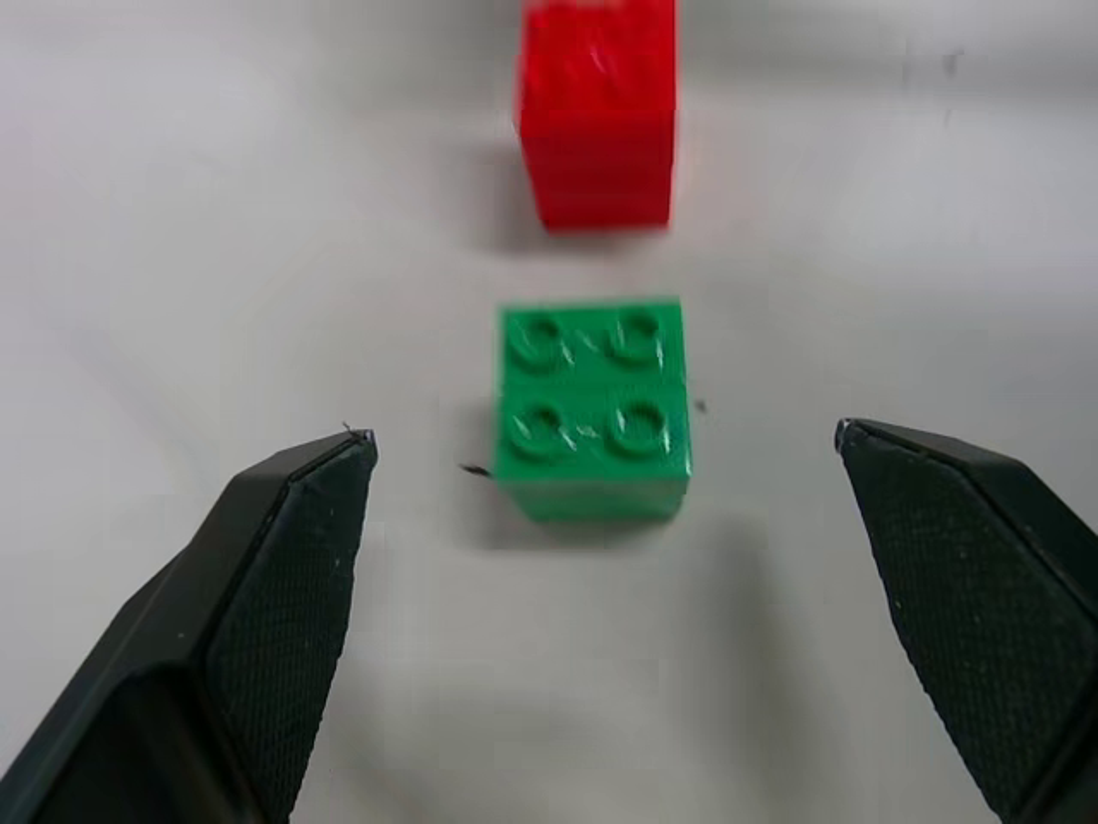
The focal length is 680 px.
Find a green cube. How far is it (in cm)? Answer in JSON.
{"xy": [592, 419], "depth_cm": 11.3}
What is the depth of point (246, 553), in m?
0.065
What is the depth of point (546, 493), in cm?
11.8
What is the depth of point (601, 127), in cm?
12.7
